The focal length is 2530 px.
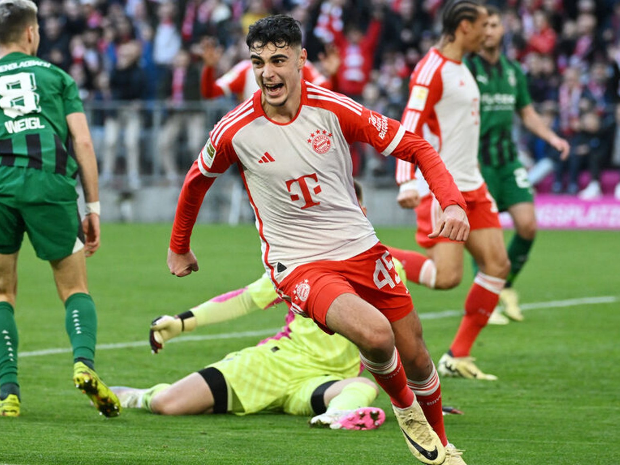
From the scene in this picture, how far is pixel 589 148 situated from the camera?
43843 millimetres

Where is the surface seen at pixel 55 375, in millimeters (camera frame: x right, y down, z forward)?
(-1661, 935, 16481)

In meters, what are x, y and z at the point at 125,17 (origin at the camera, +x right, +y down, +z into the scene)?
(-3.69, -4.30, 50.58)

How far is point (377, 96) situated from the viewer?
4533 centimetres

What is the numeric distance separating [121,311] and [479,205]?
6893 mm

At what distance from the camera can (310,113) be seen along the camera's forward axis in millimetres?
11337

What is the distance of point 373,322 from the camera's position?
10.6 m

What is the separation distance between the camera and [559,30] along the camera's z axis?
48.2 meters

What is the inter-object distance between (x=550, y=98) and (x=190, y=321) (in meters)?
31.2

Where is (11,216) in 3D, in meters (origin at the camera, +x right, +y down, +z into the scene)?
(-1.62, -0.09, 13.71)

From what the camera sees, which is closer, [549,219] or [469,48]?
[469,48]

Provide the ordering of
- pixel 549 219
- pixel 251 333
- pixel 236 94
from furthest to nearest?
pixel 549 219 > pixel 236 94 > pixel 251 333

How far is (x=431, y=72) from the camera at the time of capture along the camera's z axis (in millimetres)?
16933

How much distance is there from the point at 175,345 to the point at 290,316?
17.0 ft

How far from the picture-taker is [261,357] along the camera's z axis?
14.1m

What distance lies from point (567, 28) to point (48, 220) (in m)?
34.1

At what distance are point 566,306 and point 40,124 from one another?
11628mm

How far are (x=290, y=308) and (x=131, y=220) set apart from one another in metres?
35.1

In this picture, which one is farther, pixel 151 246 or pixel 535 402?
pixel 151 246

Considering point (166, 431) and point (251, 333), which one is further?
point (251, 333)

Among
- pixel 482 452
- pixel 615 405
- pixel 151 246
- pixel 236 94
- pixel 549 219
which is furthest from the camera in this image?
pixel 549 219

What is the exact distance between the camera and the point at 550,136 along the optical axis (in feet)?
69.5

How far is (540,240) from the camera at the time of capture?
129 feet
